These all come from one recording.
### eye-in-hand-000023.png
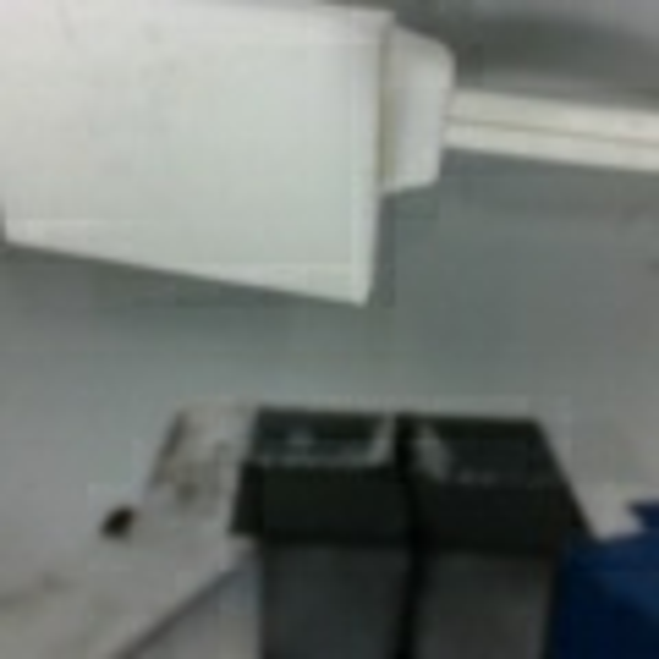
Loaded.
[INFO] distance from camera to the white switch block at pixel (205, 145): 3.5 inches
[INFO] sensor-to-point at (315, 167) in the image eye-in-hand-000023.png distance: 3.5 inches
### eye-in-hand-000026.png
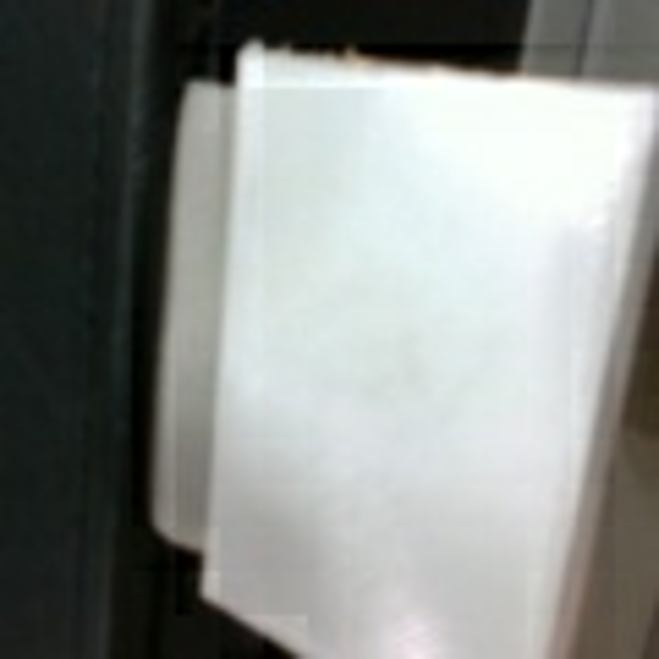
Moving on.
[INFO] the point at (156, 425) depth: 3.0 inches
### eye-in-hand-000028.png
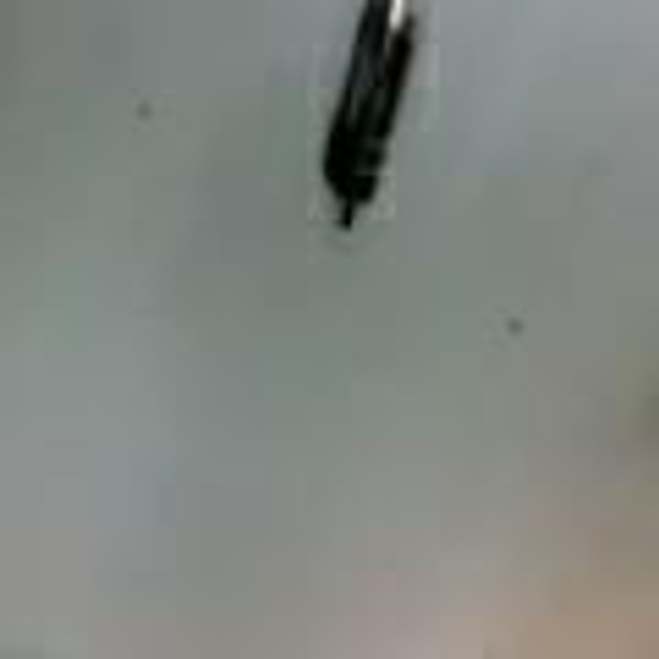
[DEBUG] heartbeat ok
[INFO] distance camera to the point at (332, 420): 10.4 inches
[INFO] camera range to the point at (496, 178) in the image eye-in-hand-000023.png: 4.7 inches
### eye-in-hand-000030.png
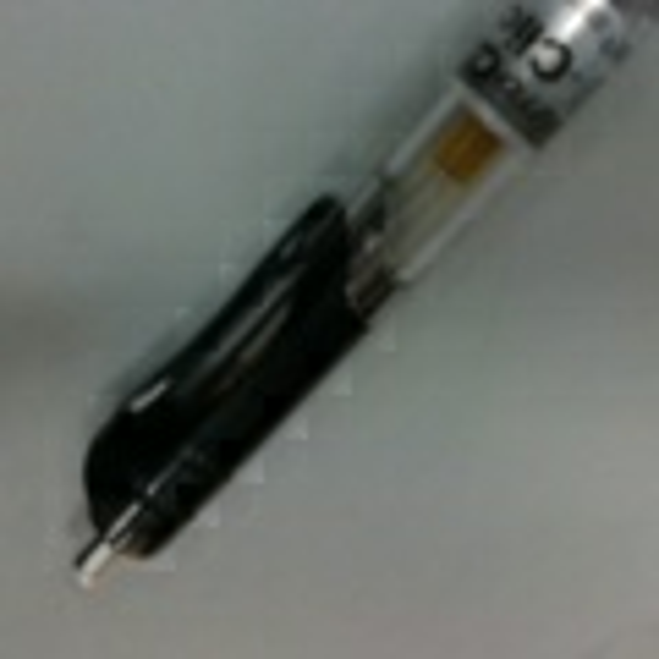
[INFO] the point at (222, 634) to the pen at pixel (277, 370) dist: 1.8 inches
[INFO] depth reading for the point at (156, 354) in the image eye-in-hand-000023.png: 5.3 inches
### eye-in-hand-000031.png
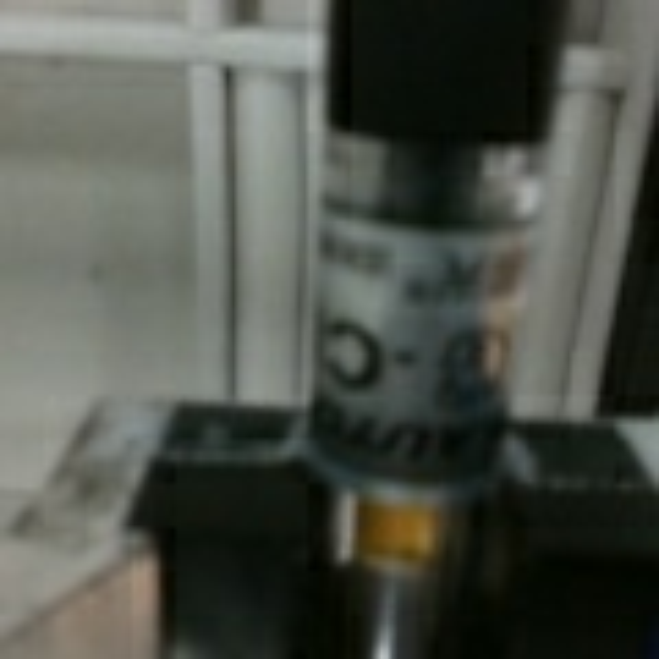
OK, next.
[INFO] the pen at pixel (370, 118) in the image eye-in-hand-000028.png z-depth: 8.7 inches
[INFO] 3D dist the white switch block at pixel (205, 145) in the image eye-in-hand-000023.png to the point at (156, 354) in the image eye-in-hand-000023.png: 2.1 inches
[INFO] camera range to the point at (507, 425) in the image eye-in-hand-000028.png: 10.4 inches
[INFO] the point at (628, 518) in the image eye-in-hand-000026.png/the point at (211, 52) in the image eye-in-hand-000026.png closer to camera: The point at (211, 52) in the image eye-in-hand-000026.png
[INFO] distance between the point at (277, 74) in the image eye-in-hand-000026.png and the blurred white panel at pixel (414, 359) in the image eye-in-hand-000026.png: 0.9 inches
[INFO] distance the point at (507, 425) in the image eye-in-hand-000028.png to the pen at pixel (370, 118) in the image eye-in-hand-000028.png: 4.1 inches
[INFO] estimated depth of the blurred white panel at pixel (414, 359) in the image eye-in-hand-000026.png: 2.1 inches
